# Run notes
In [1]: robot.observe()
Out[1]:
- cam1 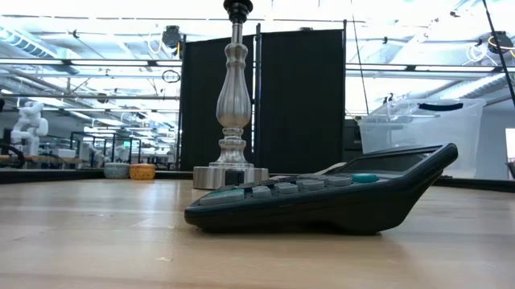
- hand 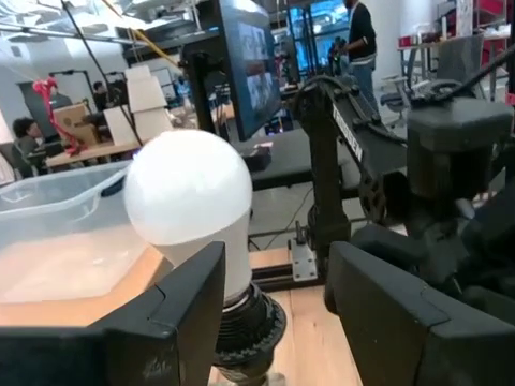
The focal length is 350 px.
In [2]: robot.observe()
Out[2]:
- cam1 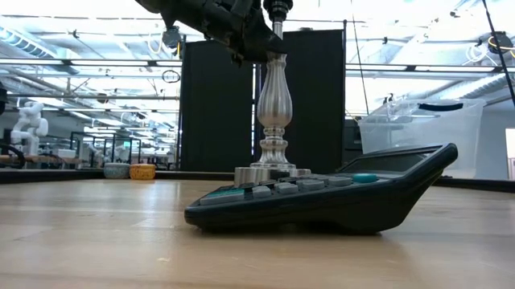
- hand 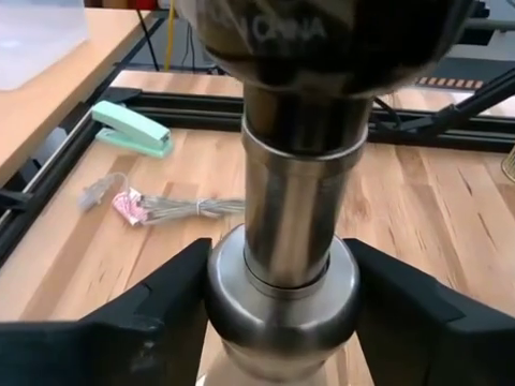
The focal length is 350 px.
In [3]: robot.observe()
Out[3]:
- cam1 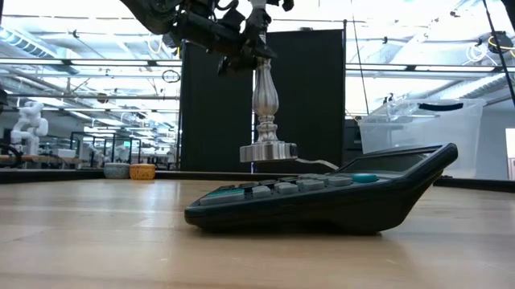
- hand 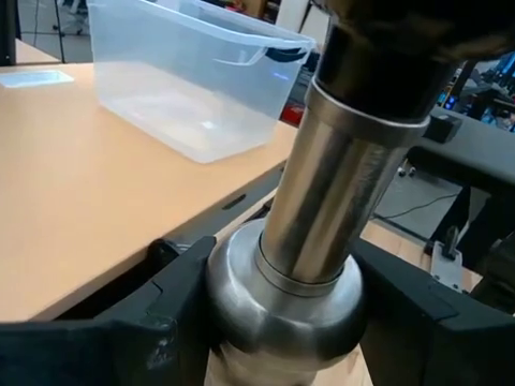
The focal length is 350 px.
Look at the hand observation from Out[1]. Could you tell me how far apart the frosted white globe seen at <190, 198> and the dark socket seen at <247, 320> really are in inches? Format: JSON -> {"result_in": 3.2}
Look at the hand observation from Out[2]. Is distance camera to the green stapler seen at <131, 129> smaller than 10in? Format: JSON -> {"result": false}
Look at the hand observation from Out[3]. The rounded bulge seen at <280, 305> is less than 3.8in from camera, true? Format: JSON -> {"result": true}
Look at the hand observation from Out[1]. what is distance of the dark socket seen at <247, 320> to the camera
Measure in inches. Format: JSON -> {"result_in": 7.4}
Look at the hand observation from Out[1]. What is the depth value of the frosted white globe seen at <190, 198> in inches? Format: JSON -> {"result_in": 5.7}
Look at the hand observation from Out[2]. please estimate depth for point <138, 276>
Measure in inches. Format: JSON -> {"result_in": 12.5}
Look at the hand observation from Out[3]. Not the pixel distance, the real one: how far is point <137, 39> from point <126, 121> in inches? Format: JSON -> {"result_in": 7.7}
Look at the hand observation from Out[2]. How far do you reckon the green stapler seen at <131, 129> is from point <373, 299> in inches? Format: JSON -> {"result_in": 15.9}
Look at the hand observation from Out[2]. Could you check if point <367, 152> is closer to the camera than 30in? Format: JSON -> {"result": true}
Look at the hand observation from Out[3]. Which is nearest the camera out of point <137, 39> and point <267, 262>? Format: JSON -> {"result": "point <267, 262>"}
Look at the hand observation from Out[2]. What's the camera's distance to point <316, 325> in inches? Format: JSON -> {"result_in": 3.1}
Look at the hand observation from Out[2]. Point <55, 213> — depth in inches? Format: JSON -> {"result_in": 14.3}
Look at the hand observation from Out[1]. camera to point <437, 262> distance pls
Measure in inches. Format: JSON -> {"result_in": 8.5}
